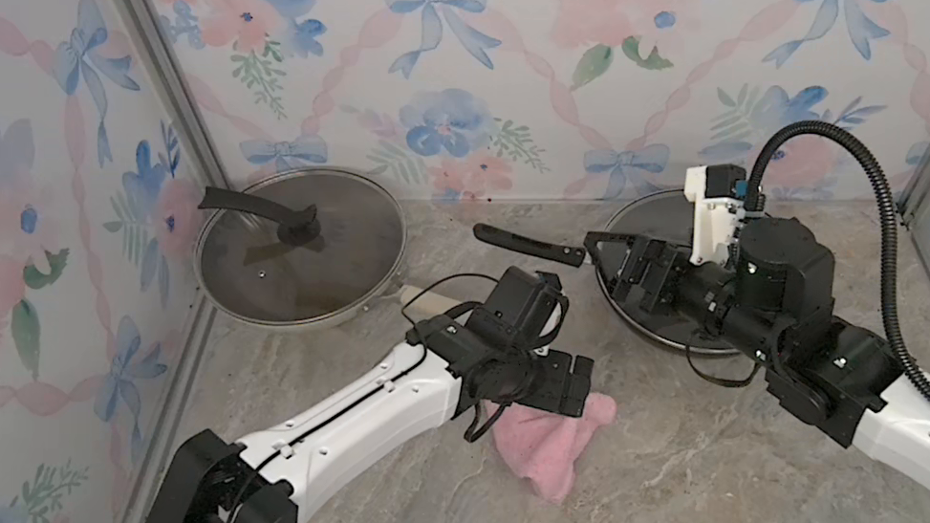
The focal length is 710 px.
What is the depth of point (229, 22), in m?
1.005
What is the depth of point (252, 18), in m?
1.006
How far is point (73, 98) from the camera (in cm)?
85.7
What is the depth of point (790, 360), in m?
0.568
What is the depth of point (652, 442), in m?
0.962
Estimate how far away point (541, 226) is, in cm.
121.6
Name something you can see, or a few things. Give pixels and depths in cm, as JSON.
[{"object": "glass lid on steel pan", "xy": [284, 244], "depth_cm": 103.7}]
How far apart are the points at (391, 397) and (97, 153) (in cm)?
62.3
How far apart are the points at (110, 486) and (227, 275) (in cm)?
32.4
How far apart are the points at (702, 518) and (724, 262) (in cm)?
38.4
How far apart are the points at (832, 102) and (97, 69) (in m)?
1.045
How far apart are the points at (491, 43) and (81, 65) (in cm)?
52.9
